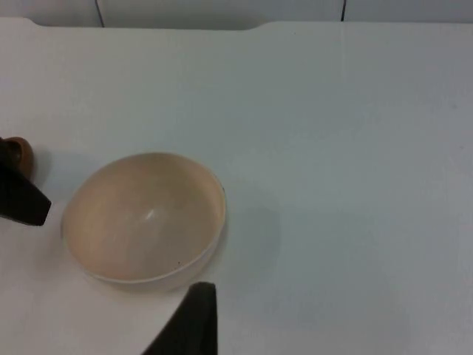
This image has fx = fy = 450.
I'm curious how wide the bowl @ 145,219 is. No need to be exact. 15 cm.
